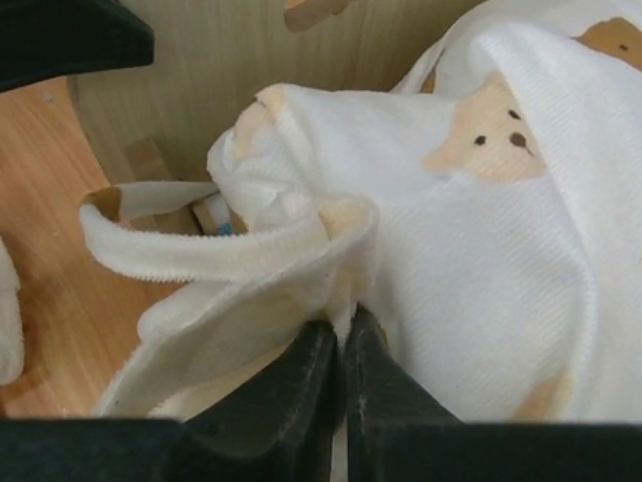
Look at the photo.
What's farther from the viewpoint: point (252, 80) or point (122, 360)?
point (122, 360)
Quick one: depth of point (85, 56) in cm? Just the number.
18
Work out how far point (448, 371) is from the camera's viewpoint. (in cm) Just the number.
14
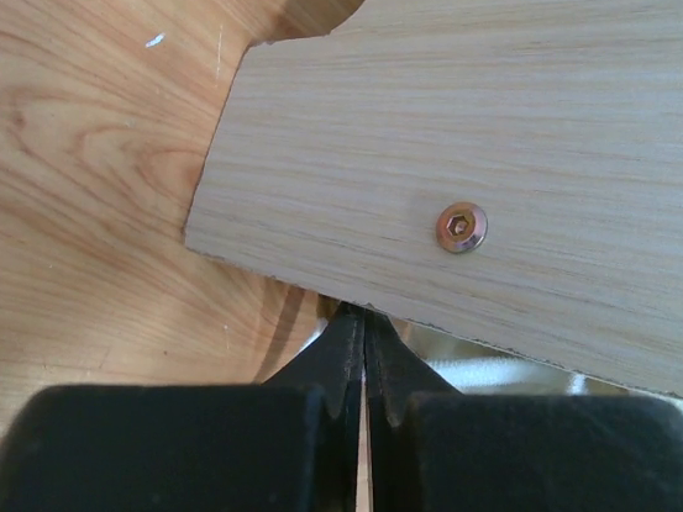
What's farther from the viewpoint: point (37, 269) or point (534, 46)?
point (37, 269)
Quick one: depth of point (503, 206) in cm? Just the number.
10
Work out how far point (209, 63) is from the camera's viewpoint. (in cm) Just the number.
16
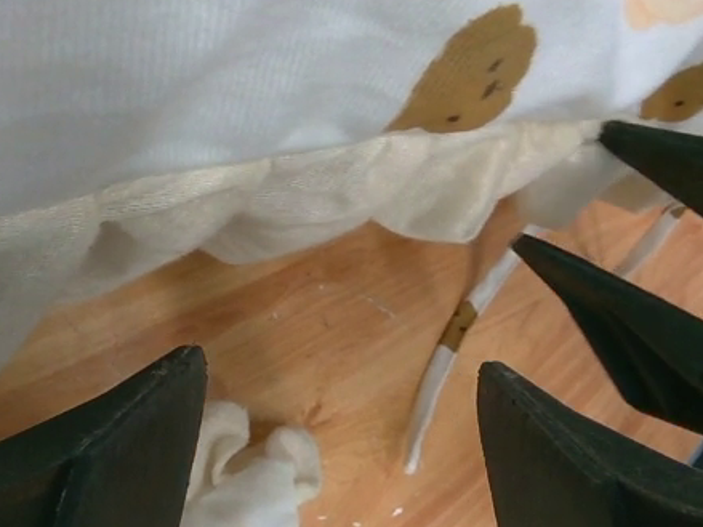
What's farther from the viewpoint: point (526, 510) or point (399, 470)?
point (399, 470)
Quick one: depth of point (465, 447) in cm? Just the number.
35
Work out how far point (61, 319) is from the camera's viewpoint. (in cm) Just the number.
23
